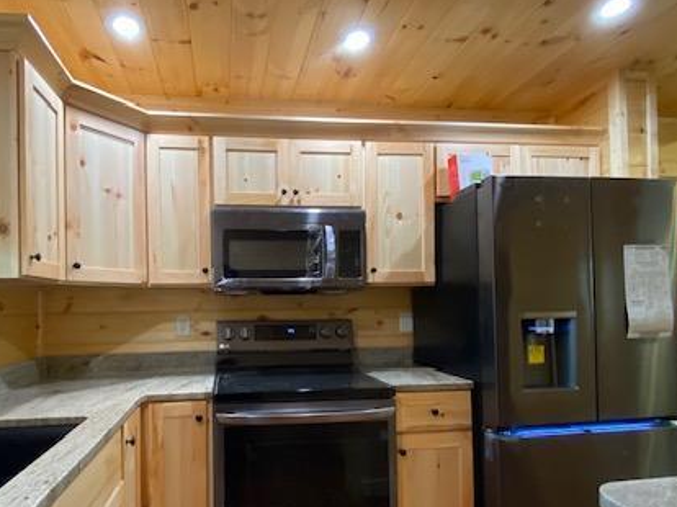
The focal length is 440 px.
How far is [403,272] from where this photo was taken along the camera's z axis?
241 cm

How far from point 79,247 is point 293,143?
3.86 feet

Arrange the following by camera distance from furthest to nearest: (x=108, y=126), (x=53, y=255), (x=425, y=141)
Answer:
1. (x=425, y=141)
2. (x=108, y=126)
3. (x=53, y=255)

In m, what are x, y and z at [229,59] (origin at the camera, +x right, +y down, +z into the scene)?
(-0.56, -0.95, 2.24)

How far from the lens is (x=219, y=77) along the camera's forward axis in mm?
2388

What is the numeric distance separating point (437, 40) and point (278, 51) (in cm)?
74

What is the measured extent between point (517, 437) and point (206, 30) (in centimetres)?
222

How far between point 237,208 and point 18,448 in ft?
4.47

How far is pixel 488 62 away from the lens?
249 cm

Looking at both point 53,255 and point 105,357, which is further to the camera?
point 105,357

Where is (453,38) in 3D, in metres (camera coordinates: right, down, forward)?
(0.49, -0.96, 2.25)

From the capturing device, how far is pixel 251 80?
2452 millimetres

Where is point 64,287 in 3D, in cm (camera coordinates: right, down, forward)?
(-148, 18, 214)

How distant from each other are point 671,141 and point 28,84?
376cm

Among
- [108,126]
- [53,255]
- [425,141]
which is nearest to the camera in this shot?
[53,255]

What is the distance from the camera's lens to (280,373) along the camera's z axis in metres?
2.25

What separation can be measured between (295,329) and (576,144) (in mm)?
1883

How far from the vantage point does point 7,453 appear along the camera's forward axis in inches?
47.3

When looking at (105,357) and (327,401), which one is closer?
(327,401)

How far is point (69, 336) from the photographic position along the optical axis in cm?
215

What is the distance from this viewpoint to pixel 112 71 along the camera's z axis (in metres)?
2.21

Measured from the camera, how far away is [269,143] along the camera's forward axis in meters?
2.30
